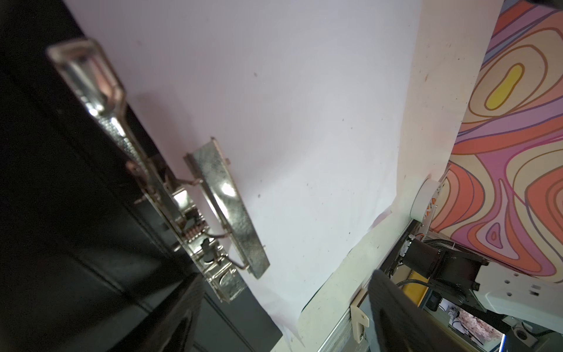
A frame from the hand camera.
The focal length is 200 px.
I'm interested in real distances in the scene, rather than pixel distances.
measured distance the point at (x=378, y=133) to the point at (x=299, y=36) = 12 cm
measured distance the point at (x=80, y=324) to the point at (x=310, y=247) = 14 cm
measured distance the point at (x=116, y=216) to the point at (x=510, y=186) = 79 cm
